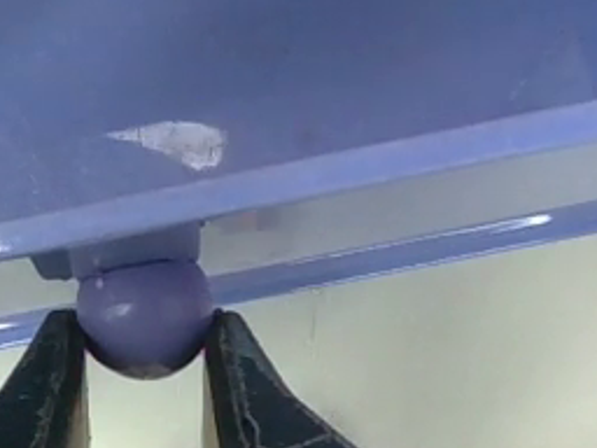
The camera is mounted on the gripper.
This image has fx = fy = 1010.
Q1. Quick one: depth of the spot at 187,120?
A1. 22.8 centimeters.

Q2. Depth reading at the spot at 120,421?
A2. 25.4 centimeters.

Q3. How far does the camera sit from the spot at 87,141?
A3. 22.5 centimeters.

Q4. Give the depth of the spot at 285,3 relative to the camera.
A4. 23.3 centimeters.

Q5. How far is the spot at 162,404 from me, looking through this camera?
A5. 25.6 centimeters.

